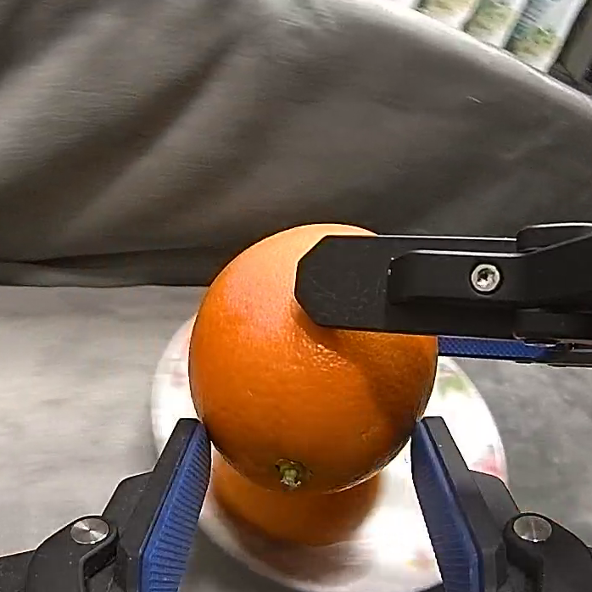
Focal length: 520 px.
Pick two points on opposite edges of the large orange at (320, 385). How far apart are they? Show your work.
True size ≈ 6.0 cm
Edges: (241, 254), (374, 473)
Apparent size = √((374 − 241)² + (473 − 254)²) = 256 px
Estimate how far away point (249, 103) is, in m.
0.251
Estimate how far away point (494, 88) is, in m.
0.309
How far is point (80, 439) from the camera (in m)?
0.213
